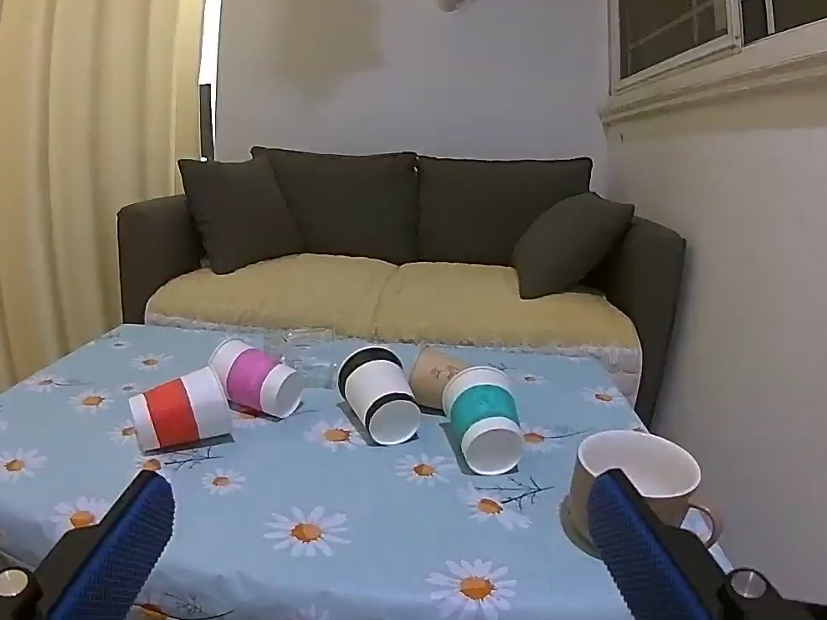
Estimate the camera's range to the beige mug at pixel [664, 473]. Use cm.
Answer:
34.3
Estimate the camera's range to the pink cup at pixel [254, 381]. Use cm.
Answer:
53.4
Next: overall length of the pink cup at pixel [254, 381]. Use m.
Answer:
0.110
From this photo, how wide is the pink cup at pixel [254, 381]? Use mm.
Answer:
64
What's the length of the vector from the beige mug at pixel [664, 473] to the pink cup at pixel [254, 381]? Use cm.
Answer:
40.4
